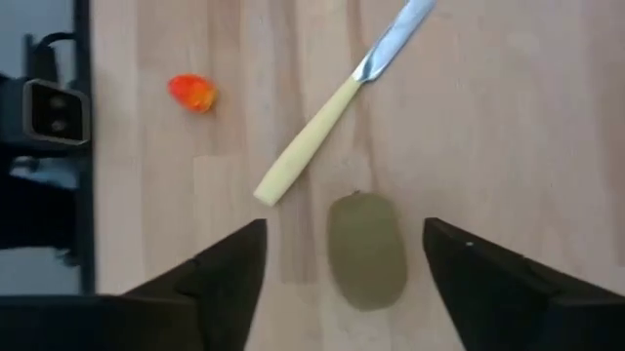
A graduated filter darkens the photo progressively toward its bottom edge. Which of the brown kiwi-like fruit located at (366, 248) or the knife located at (332, 111) gets darkened more?
1: the knife
2: the brown kiwi-like fruit
=> 2
If the photo is trimmed a little at a time from the top, which of the knife located at (332, 111) or the brown kiwi-like fruit located at (366, 248) gets cut off first?
1: the brown kiwi-like fruit
2: the knife
=> 2
